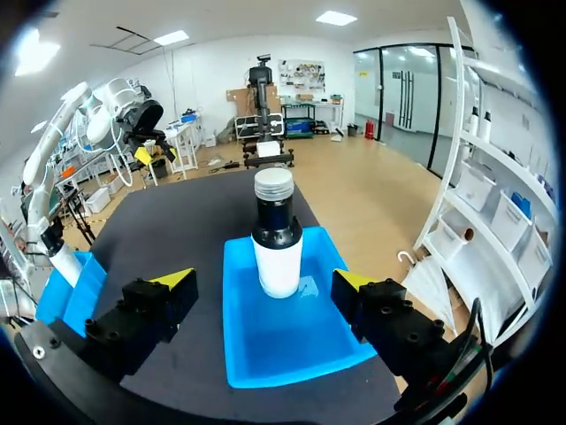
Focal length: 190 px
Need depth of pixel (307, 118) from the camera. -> 12.5 ft
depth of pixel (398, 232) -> 4.5 ft
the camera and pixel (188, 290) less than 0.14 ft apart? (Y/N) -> N
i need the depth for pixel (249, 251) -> 1.0 ft
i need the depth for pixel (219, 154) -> 10.5 ft
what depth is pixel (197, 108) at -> 11.4 ft
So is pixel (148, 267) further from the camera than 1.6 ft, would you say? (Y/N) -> N
